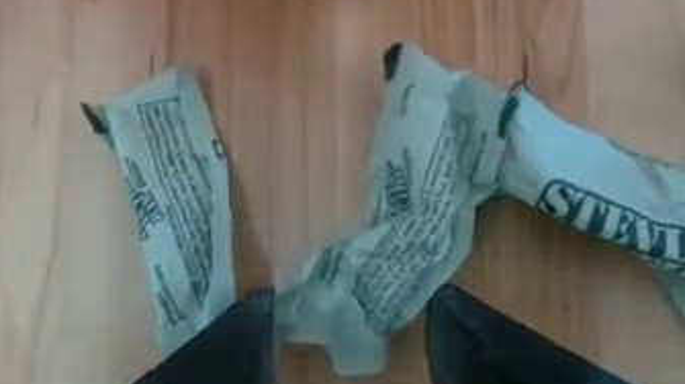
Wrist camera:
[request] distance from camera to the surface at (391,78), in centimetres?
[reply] 11.6 cm
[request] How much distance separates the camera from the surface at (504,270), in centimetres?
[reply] 11.5 cm
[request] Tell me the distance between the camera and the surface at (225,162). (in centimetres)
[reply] 11.8 cm
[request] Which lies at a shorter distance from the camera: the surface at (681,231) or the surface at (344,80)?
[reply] the surface at (681,231)
